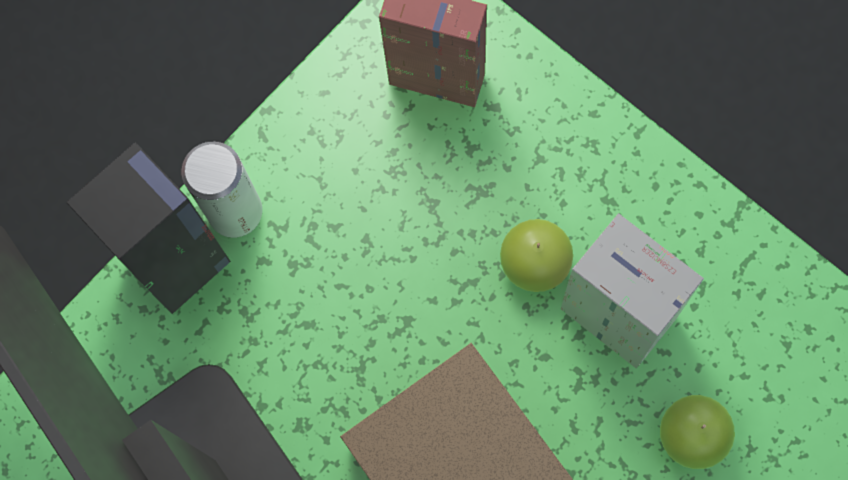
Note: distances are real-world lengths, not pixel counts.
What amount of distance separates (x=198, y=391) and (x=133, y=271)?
17.6cm

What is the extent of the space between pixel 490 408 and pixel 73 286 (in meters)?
1.261

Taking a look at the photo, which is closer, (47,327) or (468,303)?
(47,327)

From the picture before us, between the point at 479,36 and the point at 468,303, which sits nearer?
the point at 479,36

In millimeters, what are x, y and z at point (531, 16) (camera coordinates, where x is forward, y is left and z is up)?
(2398, -182, 378)

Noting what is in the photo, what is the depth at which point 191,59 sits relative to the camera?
239.7cm

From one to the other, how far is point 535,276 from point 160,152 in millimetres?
1217

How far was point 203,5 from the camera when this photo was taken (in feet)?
7.946

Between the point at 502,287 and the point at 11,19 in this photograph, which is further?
the point at 11,19

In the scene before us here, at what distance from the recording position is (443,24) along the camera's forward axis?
4.021 feet

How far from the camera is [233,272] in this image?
52.88 inches

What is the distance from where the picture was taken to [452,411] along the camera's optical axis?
3.964 ft

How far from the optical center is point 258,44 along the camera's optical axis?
2.400m

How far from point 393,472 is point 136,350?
0.291m

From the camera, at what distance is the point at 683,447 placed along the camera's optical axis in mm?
1235

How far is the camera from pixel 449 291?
4.369 ft

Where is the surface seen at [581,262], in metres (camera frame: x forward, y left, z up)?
(1.173, -0.130, -0.019)

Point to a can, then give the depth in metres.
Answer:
[222,189], 1.224 metres
